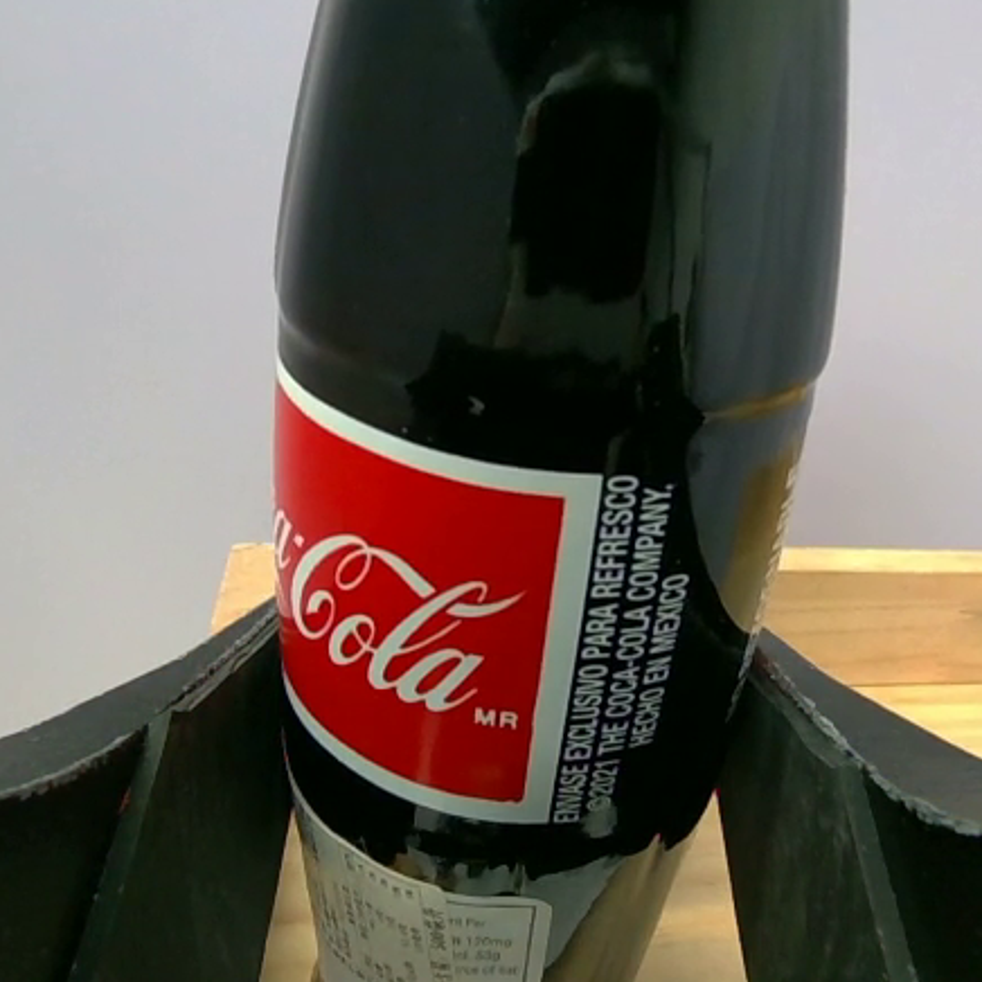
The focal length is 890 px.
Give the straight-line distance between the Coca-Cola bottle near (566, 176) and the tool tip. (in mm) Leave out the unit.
91
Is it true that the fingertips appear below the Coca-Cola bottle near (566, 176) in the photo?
yes
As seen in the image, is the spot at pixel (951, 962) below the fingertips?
yes
